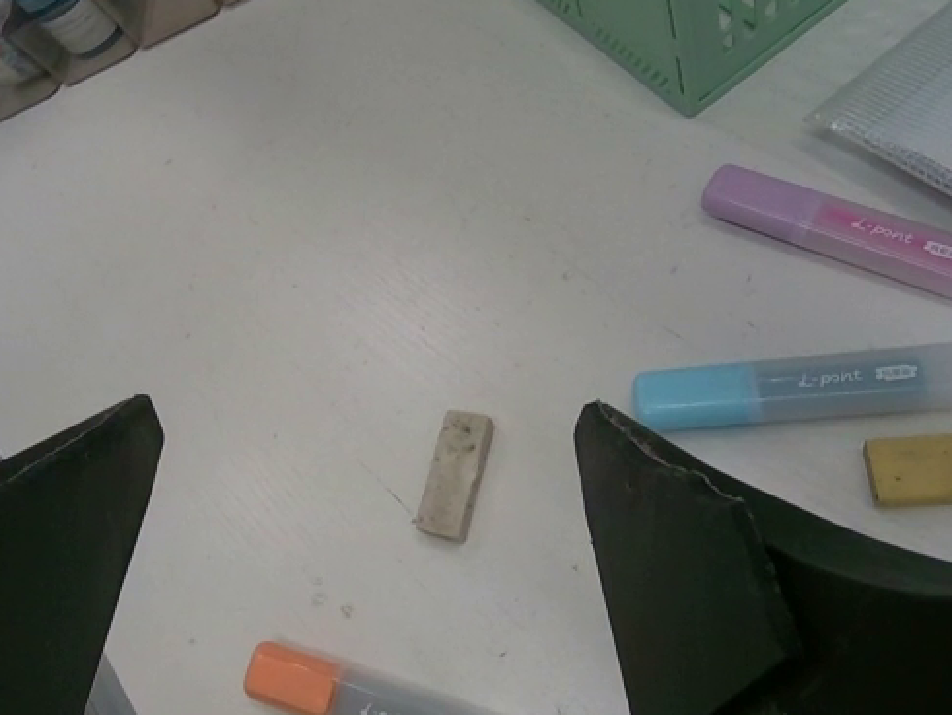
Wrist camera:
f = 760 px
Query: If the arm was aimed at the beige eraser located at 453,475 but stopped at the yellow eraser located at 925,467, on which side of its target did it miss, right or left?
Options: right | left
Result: right
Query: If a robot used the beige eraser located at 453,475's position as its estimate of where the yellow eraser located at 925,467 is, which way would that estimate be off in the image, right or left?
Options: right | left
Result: left
